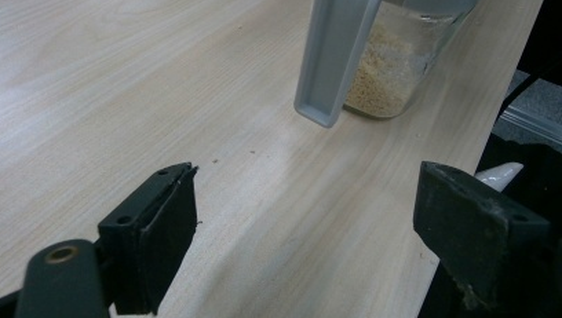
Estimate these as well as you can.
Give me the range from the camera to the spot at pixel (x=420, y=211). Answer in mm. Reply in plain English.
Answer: The camera sees the spot at pixel (x=420, y=211) at a depth of 93 mm.
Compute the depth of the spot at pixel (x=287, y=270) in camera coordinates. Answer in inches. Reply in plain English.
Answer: The spot at pixel (x=287, y=270) appears at a camera distance of 5.0 in.
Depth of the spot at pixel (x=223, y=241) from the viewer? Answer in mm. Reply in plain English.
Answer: The spot at pixel (x=223, y=241) is at a depth of 132 mm.
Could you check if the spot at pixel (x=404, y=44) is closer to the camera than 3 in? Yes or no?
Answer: no
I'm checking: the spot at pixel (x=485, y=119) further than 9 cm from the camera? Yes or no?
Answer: yes
